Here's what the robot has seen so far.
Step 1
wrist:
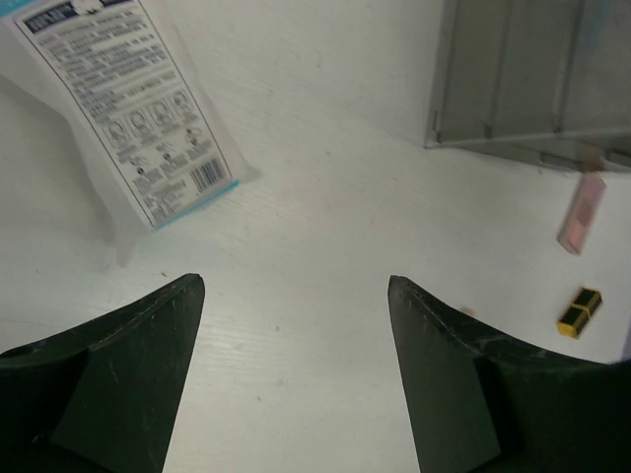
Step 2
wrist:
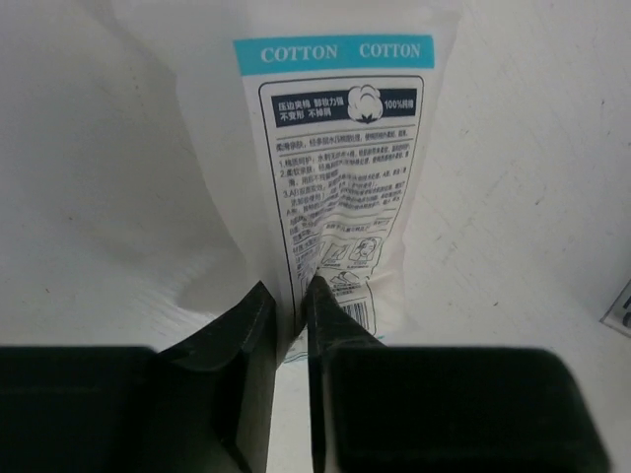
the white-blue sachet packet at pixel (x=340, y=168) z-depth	128 mm.
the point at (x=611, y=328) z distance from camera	280 mm.
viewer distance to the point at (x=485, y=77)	178 mm.
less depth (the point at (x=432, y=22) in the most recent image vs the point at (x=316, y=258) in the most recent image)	The point at (x=316, y=258) in the most recent image.
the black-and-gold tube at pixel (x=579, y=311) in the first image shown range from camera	510 mm.
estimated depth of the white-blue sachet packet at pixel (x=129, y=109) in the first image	184 mm.
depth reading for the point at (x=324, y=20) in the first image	279 mm.
